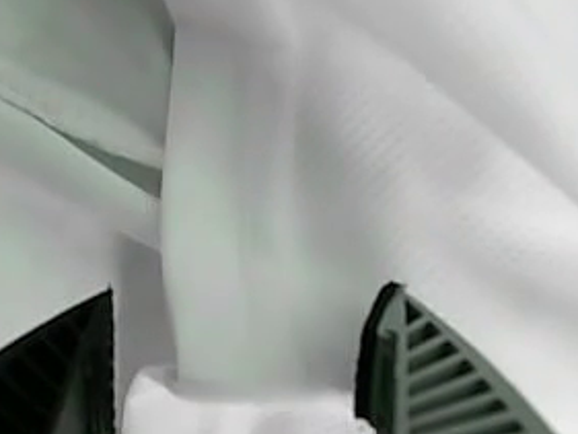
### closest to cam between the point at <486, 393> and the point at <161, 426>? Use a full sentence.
Of the point at <486, 393> and the point at <161, 426>, the one in front from the camera's view is the point at <486, 393>.

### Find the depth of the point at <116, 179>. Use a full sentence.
Along the camera's viewing axis, the point at <116, 179> is 14.5 cm out.

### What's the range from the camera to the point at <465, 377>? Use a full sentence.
Relative to the camera, the point at <465, 377> sits at a depth of 11.6 cm.

